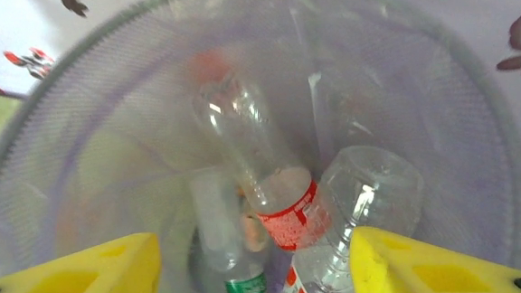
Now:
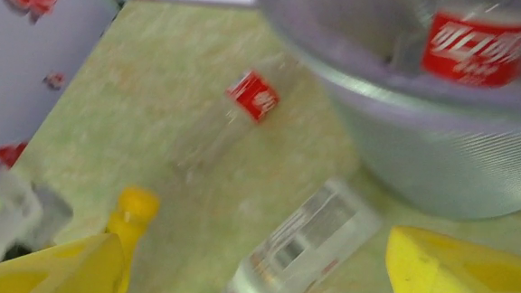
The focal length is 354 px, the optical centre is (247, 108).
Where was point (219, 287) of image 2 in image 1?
out of view
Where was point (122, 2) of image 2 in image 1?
out of view
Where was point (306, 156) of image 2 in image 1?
out of view
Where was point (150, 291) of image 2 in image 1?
out of view
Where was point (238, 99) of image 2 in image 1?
hidden
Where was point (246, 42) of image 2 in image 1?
hidden
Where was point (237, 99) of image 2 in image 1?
hidden
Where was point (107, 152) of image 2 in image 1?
out of view
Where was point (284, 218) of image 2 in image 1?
out of view
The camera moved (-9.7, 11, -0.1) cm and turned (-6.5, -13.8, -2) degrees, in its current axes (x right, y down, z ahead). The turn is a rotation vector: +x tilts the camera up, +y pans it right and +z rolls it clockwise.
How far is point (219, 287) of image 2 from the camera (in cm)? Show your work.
In image 1: out of view, so can't triangulate
Estimated depth ≈ 40.5 cm
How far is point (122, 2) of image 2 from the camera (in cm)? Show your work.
In image 1: out of view, so can't triangulate
Estimated depth ≈ 81.5 cm
